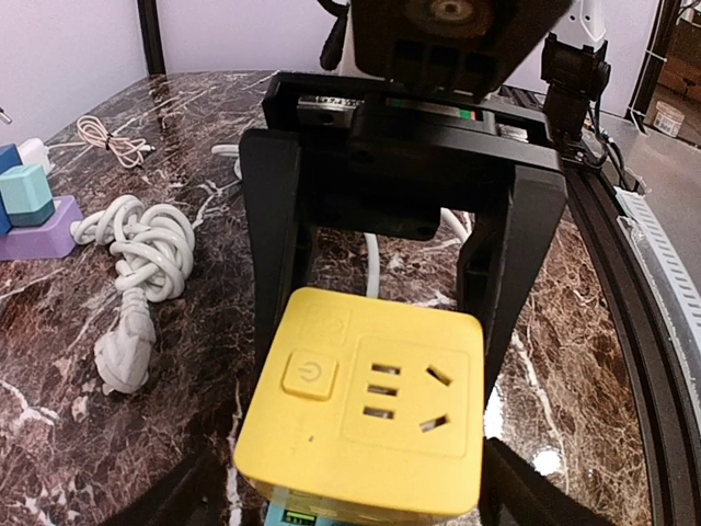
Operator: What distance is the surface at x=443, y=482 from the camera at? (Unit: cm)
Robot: 7.2cm.
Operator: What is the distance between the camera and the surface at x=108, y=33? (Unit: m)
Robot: 0.534m.
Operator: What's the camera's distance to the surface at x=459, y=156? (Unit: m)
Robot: 0.109m.
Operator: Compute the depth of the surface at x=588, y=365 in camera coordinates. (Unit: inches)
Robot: 7.8in.
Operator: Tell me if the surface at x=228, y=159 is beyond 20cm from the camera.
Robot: Yes.
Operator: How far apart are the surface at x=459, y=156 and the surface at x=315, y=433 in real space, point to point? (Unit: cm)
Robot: 8.8cm.
